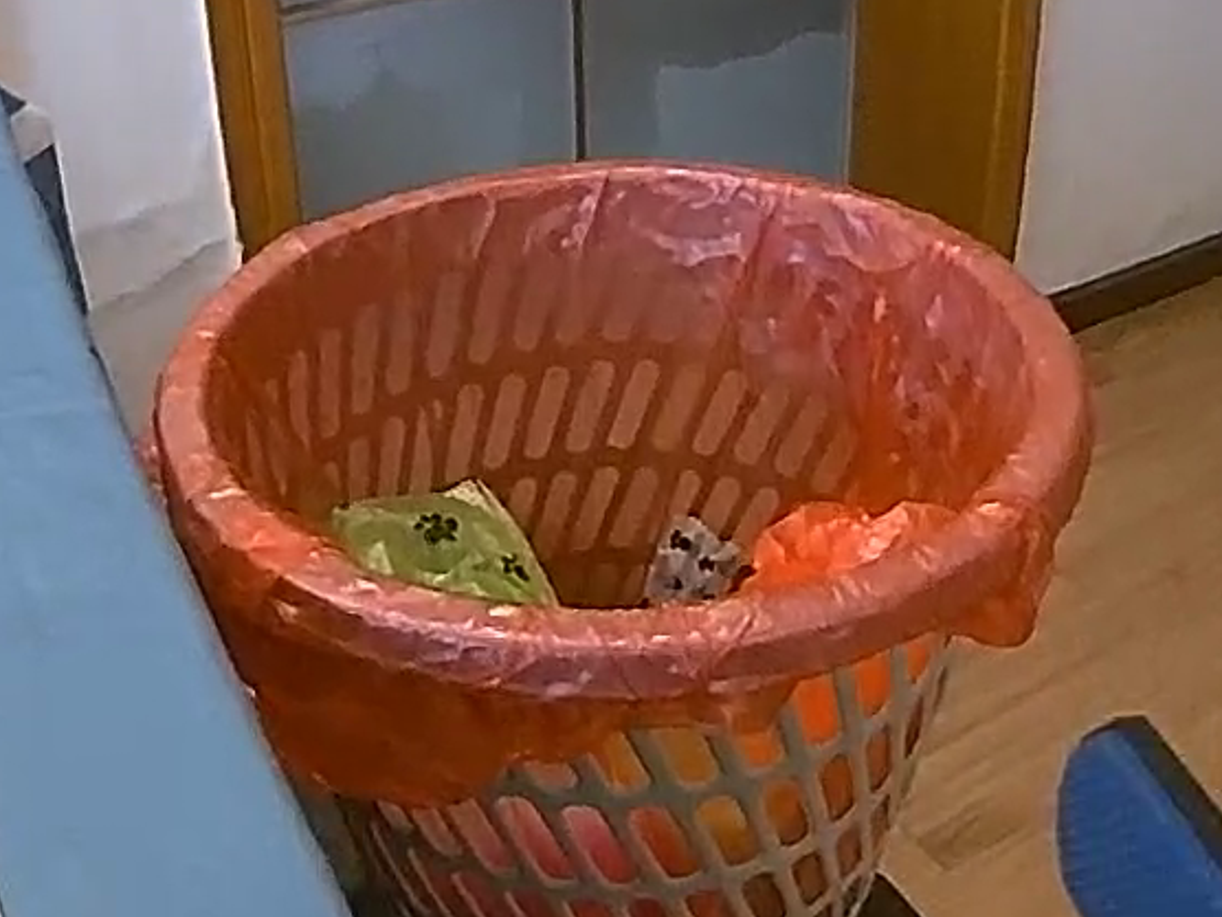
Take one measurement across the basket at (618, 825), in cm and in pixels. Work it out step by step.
True size ≈ 26.5 cm
Edge pixels: (194, 325), (917, 752)
Size in pixels = √((917 - 194)² + (752 - 325)²) = 840 px
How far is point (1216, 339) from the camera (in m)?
1.872
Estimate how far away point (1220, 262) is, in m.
2.050
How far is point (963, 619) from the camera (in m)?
0.322
